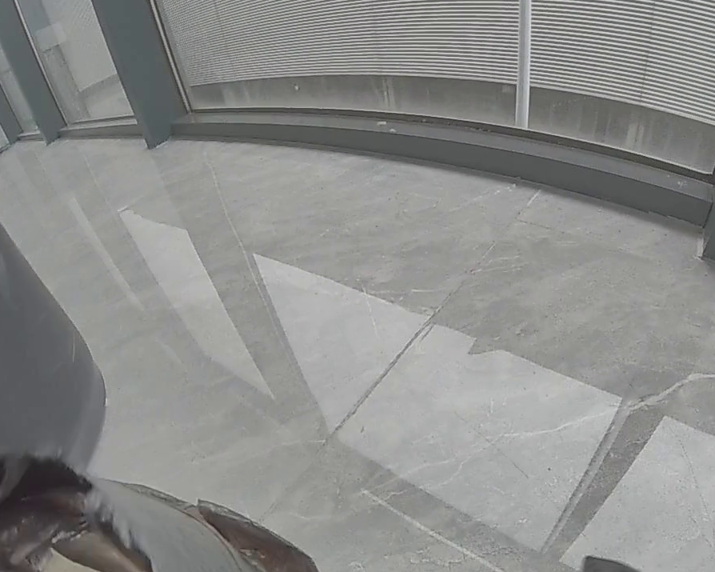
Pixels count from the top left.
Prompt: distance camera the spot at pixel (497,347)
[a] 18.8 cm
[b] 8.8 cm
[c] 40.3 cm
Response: c

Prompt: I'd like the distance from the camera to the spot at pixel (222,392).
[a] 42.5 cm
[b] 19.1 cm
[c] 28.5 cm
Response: a

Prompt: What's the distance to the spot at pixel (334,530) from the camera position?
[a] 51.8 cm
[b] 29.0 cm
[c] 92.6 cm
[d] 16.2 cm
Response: b

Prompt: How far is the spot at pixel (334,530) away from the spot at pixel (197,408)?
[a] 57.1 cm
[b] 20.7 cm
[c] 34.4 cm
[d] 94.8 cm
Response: b

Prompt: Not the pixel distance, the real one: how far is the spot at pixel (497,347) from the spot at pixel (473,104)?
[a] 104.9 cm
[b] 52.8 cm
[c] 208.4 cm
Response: b

